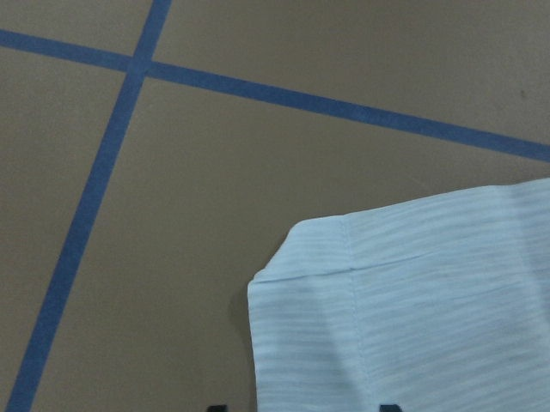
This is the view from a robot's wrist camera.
distance from camera to pixel (351, 189): 20 centimetres
distance from camera to pixel (332, 158): 20 centimetres
distance from camera to pixel (102, 245): 18 centimetres
distance from camera to pixel (326, 190): 20 centimetres
distance from camera to pixel (536, 380): 17 centimetres
distance from camera to pixel (180, 101): 21 centimetres
